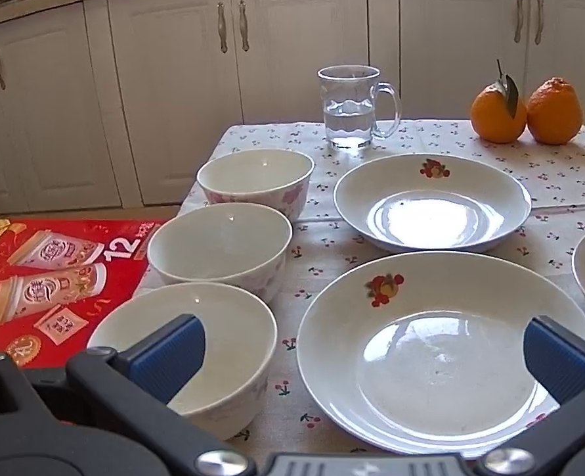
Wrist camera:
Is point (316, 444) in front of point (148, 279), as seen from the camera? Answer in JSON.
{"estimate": true}
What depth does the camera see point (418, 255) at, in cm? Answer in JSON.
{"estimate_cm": 35.3}
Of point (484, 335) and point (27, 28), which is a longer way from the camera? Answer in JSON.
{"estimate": "point (27, 28)"}
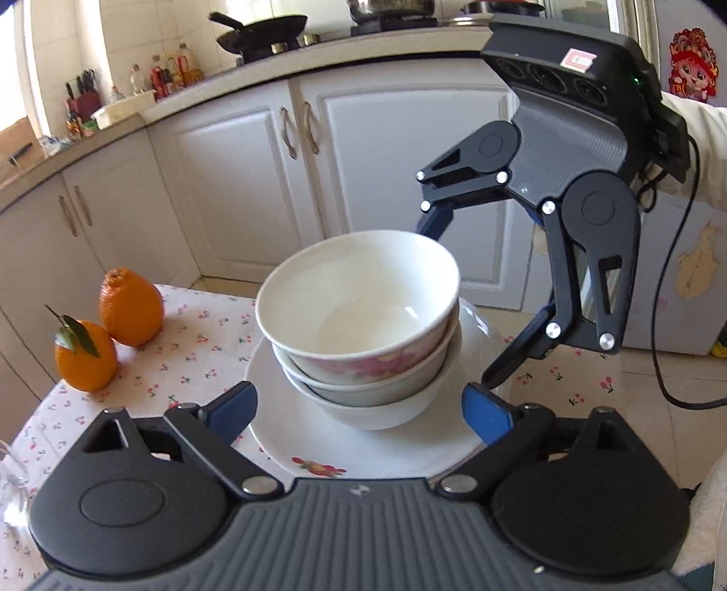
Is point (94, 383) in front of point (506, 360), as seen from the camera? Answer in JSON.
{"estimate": false}
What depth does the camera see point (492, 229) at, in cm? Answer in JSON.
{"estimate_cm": 79.5}
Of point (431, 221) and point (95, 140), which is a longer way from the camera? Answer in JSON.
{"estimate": "point (95, 140)"}
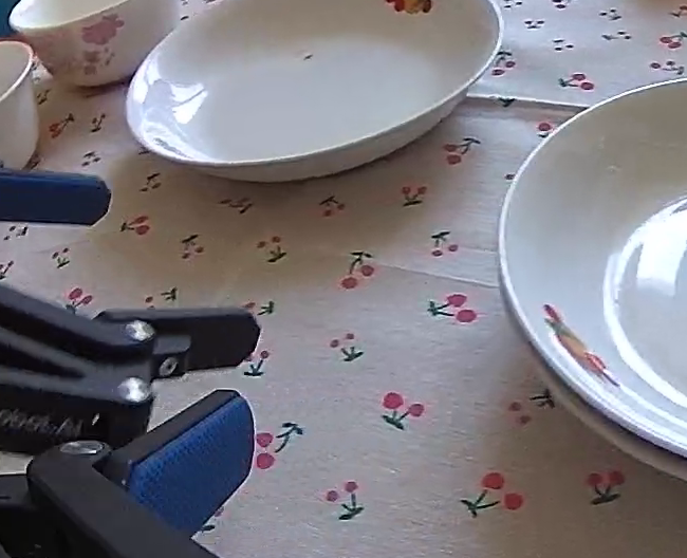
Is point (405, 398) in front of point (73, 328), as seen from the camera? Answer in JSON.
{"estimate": false}
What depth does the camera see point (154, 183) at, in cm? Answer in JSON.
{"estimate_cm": 36.6}
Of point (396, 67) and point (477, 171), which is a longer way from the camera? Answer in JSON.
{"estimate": "point (396, 67)"}
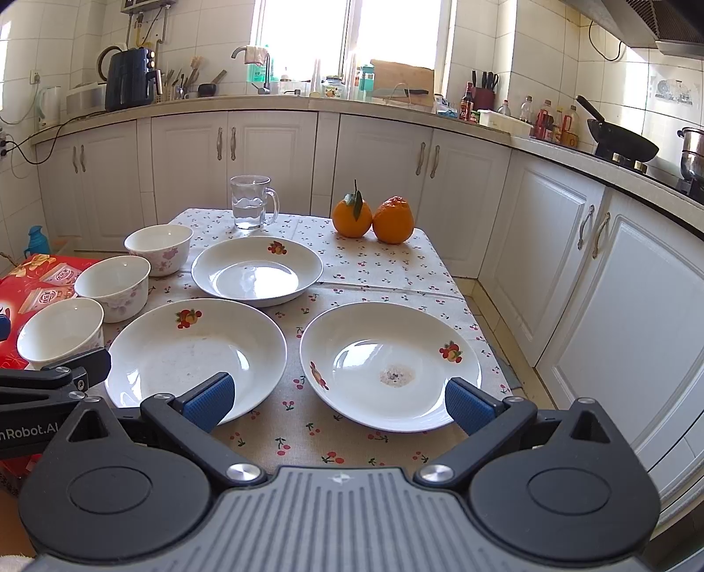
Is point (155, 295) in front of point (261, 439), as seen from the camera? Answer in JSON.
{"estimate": false}
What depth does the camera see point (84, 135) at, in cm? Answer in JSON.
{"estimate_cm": 107.6}
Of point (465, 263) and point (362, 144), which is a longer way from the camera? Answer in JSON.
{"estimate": "point (465, 263)"}
